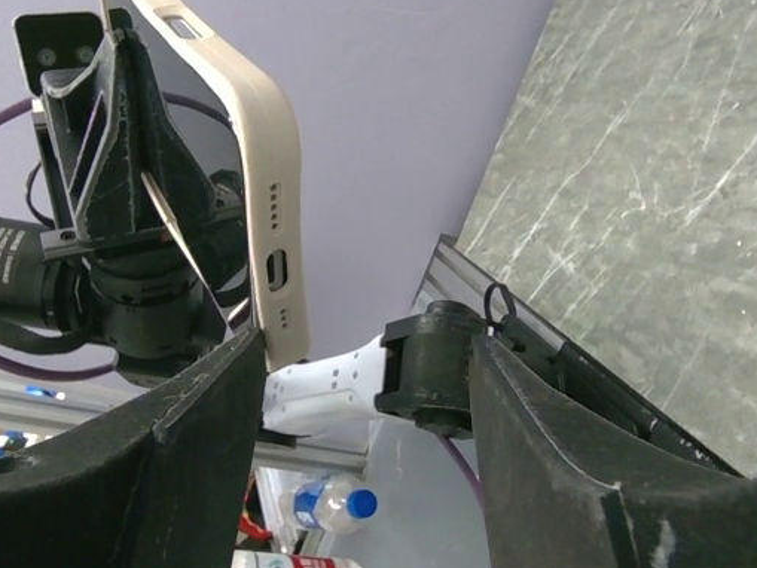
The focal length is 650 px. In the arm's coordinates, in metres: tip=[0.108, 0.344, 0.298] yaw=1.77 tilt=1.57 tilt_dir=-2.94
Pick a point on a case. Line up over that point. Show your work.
Case: at (271, 194)
Spot straight below the gripper: (364, 345)
Offset right in the image ≈ 0.026 m (as if seen from straight overhead; perspective puts the point's pixel left of the landing spot)
Offset up in the image ≈ 0.011 m
Image right, in the arm's axes = (cos(yaw), sin(yaw)) = (cos(1.77), sin(1.77)) = (-0.198, 0.980)
Image up, in the arm's axes = (-sin(yaw), cos(yaw)) = (-0.980, -0.198)
Move = offset right · image right + offset up · image up = 0.026 · (-0.198, 0.980) + 0.011 · (-0.980, -0.198) = (-0.016, 0.023) m
Goal = tip + move = (0.108, 0.344) + (-0.016, 0.023) = (0.092, 0.367) m
Distance to move = √((-0.016)² + 0.023²) = 0.028 m
Lined up to begin with (within 0.02 m)? 0.028 ≥ 0.02, so no
